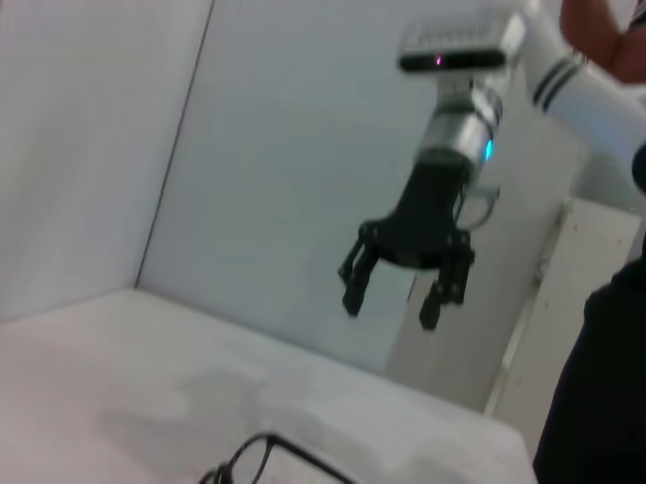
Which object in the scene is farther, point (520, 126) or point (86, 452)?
point (520, 126)

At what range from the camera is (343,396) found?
75.6 cm

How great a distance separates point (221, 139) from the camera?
2.983ft

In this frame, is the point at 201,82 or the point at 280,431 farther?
the point at 201,82

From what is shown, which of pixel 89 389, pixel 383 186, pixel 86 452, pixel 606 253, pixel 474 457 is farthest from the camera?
pixel 606 253

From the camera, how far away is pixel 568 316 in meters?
1.809

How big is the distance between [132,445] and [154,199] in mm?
477

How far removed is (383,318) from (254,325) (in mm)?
190

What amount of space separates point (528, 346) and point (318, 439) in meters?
1.361

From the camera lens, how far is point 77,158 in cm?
69.9

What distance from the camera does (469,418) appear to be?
2.674ft

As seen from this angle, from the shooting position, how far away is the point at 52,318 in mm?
723

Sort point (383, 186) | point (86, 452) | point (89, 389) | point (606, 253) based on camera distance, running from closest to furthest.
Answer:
point (86, 452) < point (89, 389) < point (383, 186) < point (606, 253)

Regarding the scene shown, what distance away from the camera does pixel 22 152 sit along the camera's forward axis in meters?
0.610

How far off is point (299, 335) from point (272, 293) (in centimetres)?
7.3

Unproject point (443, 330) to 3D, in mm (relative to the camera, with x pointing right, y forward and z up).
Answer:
(378, 1827, -254)

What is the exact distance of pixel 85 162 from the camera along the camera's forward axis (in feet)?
2.353

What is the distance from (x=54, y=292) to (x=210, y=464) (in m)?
0.341

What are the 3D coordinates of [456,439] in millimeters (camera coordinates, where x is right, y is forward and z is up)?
(166, 732, -230)

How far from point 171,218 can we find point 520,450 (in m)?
0.578

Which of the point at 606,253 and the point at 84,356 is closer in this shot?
the point at 84,356

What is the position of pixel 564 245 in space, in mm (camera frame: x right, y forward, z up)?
(727, 1813, -2)

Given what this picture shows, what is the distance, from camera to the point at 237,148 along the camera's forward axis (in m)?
0.905
